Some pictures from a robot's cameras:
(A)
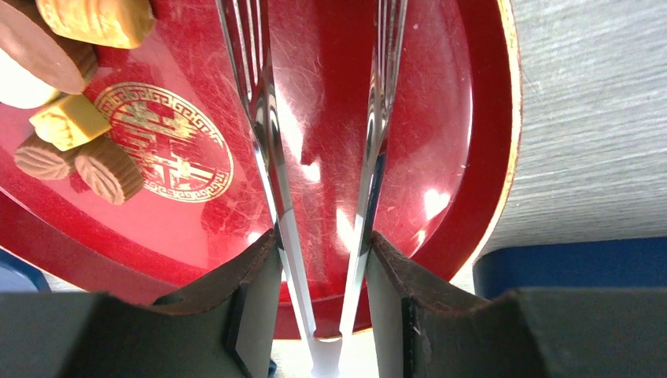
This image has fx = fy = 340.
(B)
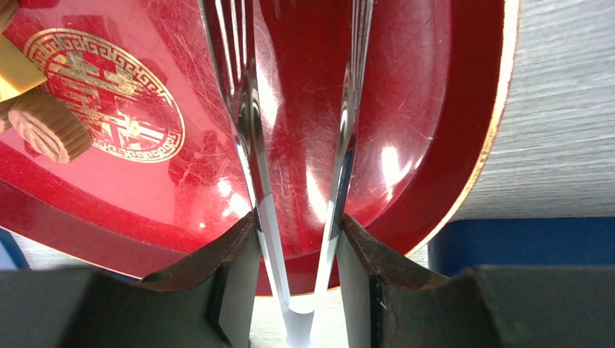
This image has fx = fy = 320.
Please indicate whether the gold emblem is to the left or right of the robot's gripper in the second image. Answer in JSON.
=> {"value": "left"}
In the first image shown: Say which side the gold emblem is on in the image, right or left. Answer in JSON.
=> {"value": "left"}
